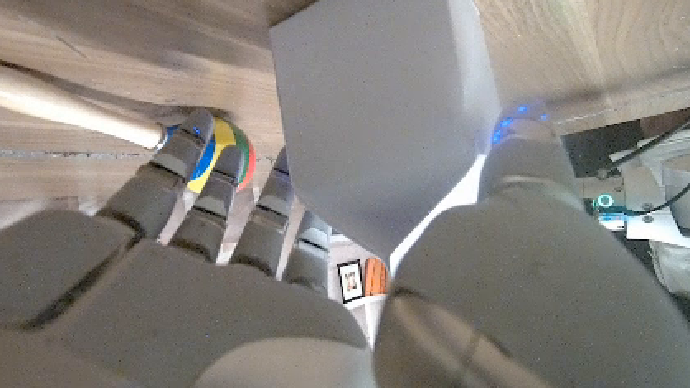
What's the z-distance of the carton at (396, 114) from the camera?
Answer:
roughly 5 in
How far away from the viewer does point (684, 284) sit?
Answer:
roughly 38 in
The wooden handle at (58, 106) and point (601, 89): which one is nearer to the camera?
Answer:
the wooden handle at (58, 106)
point (367, 255) or point (288, 78) nearer to camera
Answer:
point (288, 78)
Range to point (14, 2)?
Answer:
roughly 4 in
Report the depth value at point (413, 70).
Answer:
roughly 5 in
The carton at (396, 114) from point (14, 2), distance?
Answer:
roughly 5 in
what is distance between point (288, 78) and the wooden handle at (58, 106)
Answer:
roughly 5 in
